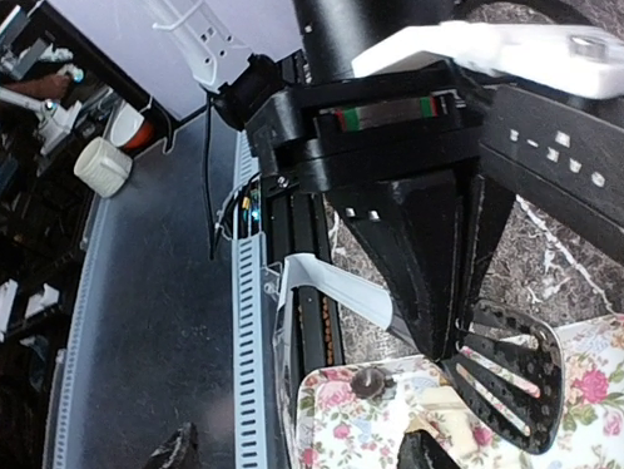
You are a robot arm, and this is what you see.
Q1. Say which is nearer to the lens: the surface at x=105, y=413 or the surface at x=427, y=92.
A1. The surface at x=427, y=92 is closer.

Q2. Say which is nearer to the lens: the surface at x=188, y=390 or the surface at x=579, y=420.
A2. The surface at x=579, y=420 is closer.

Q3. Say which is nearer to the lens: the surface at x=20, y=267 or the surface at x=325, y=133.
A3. The surface at x=325, y=133 is closer.

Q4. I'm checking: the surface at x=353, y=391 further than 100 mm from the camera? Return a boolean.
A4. True

